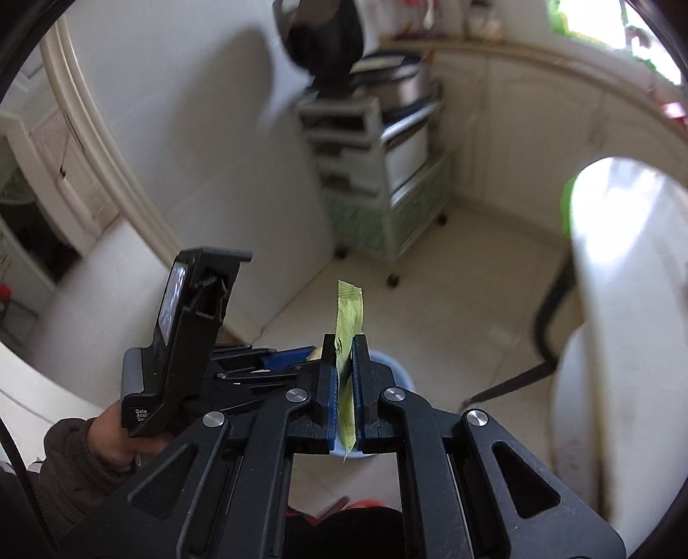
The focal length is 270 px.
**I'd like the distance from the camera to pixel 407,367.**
821 millimeters

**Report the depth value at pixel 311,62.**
495 millimeters

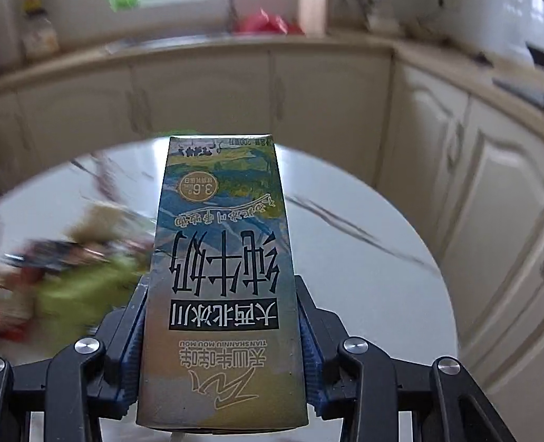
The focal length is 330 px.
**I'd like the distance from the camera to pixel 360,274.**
289 millimeters

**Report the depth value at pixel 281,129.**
1084 millimeters

